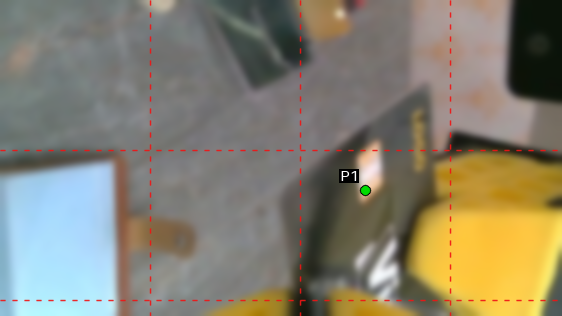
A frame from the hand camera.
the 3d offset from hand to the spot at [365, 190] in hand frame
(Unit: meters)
right: 0.011, up: 0.019 and forward: 0.013
